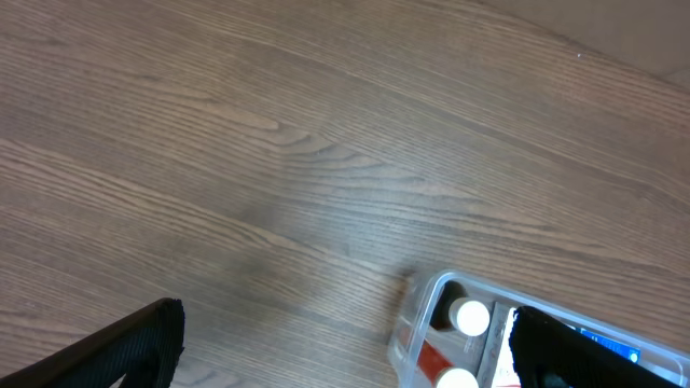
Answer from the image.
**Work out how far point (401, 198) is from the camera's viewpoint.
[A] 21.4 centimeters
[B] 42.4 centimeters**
[B]

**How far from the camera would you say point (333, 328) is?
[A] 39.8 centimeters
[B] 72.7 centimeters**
[A]

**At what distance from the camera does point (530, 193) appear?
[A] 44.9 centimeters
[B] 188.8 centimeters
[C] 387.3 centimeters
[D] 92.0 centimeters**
[A]

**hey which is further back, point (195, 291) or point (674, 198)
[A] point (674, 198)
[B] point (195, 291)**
[A]

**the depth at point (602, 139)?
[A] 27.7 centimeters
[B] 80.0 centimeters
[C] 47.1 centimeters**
[C]

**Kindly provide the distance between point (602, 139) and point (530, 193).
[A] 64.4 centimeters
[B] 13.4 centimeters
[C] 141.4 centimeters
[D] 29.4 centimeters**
[B]

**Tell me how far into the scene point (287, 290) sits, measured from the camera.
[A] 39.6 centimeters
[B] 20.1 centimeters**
[A]

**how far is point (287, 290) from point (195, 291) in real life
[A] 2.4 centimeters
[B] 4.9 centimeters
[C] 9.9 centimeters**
[C]

